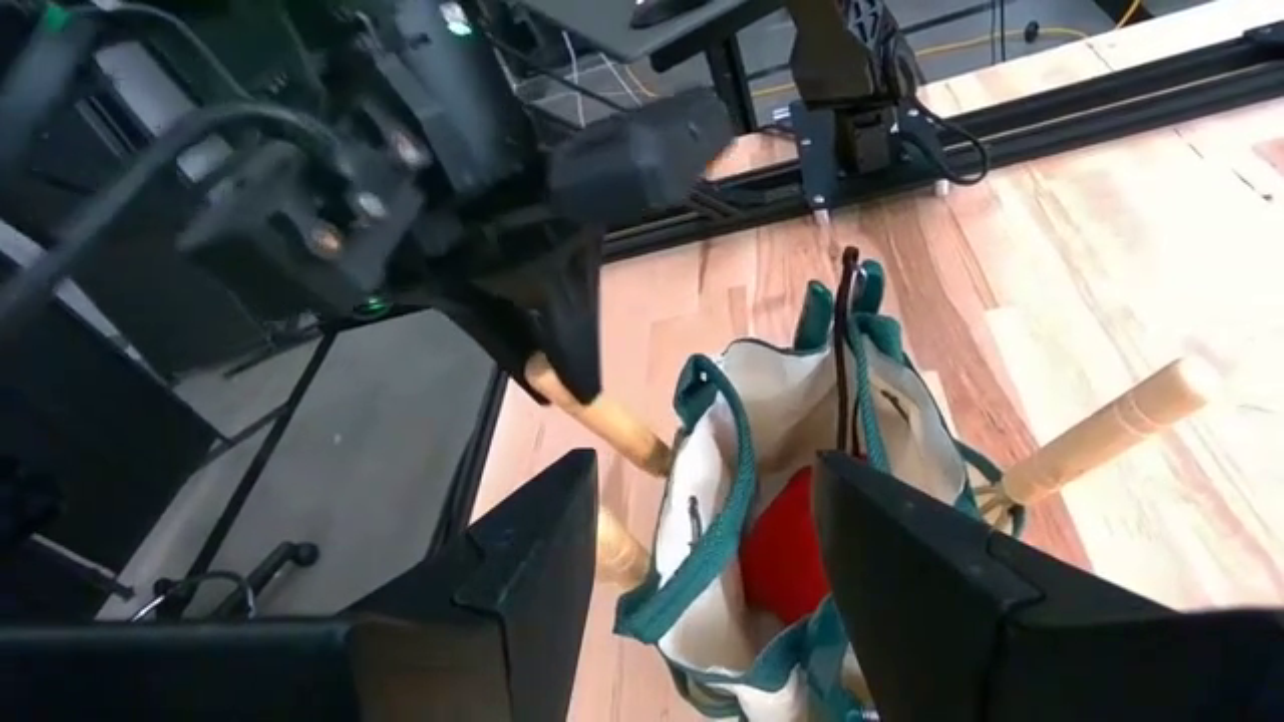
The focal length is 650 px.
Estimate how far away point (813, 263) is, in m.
0.579
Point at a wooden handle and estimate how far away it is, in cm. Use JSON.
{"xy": [1178, 388], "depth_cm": 20.8}
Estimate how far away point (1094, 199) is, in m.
0.517
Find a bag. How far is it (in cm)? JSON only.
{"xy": [759, 400], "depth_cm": 34.2}
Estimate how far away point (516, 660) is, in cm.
6.1
